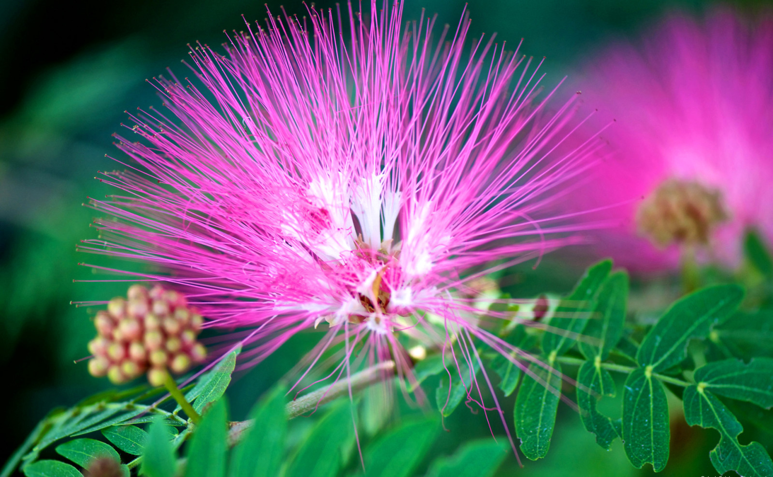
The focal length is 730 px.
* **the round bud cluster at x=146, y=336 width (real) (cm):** 1.3
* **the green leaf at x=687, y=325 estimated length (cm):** 1.6
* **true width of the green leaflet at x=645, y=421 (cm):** 0.6
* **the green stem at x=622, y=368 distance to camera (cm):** 9.6
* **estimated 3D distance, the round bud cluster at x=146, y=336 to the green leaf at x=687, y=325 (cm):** 6.8
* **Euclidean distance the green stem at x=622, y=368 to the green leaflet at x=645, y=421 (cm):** 0.8
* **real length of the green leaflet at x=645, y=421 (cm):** 1.3
